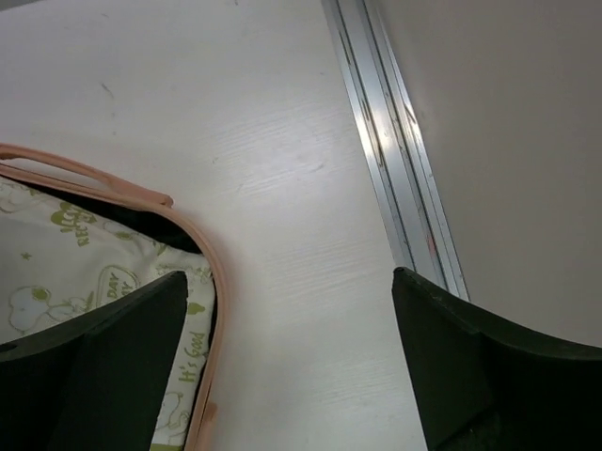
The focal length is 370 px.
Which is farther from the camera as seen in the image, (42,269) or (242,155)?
(242,155)

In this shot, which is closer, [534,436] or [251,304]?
[534,436]

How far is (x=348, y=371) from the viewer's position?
0.408 meters

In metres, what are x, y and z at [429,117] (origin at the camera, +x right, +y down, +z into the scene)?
(0.133, -0.116, 0.388)

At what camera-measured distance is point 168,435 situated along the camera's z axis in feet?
0.997

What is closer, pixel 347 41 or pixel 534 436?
pixel 534 436

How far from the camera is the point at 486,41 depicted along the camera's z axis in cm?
38.8

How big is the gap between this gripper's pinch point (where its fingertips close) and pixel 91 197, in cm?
22.7

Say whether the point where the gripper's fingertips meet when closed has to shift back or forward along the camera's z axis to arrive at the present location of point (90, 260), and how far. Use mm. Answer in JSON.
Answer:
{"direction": "forward", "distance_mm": 139}

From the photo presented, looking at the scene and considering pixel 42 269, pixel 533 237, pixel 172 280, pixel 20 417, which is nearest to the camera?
pixel 20 417

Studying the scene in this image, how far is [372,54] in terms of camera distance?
0.409 metres

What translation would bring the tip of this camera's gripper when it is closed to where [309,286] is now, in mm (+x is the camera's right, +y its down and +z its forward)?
(13, 44, 260)

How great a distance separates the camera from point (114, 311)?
99 millimetres

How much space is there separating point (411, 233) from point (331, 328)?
0.136m

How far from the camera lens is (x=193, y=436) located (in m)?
0.309

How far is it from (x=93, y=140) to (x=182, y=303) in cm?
34.9

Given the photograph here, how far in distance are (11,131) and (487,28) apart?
531 mm

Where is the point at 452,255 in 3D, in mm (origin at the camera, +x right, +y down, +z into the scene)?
(162, 29, 400)

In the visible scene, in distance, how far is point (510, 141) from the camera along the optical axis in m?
0.385

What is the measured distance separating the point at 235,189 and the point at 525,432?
37.2cm

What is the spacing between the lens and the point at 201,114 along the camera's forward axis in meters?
0.411

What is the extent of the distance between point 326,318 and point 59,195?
0.927 feet

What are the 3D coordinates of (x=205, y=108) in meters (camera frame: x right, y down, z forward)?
(-0.108, -0.133, 0.411)

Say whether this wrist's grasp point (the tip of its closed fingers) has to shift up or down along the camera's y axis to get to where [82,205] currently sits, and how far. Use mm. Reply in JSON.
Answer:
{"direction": "up", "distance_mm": 39}

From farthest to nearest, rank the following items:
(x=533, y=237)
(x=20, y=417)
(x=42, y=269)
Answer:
(x=533, y=237) → (x=42, y=269) → (x=20, y=417)

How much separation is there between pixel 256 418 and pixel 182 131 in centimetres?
32.8

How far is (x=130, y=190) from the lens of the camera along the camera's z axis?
328mm
